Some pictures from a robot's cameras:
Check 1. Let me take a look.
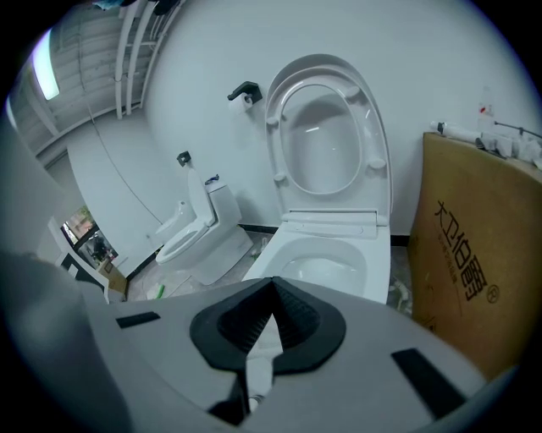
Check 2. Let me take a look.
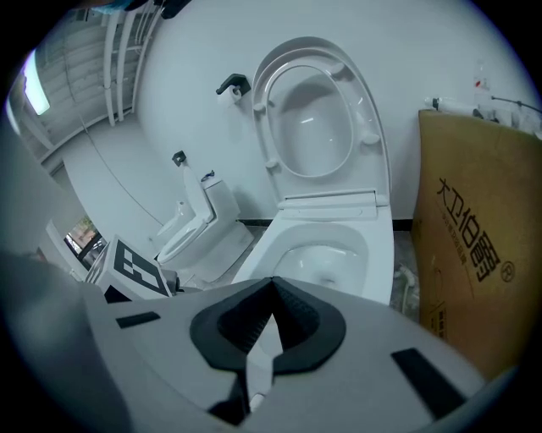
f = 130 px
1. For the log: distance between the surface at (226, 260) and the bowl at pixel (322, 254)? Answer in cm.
81
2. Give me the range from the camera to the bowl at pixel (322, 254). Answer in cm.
44
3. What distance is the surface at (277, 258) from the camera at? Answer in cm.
40
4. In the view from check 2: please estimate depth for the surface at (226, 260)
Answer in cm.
98
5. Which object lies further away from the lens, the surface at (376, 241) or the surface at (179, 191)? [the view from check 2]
surface at (179, 191)
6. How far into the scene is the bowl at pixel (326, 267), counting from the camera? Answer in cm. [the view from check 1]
44
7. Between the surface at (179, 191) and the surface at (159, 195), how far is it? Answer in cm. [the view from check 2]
41
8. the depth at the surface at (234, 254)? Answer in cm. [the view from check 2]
103
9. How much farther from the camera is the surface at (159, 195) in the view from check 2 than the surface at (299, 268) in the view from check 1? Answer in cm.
133
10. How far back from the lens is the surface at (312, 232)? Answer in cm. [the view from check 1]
41
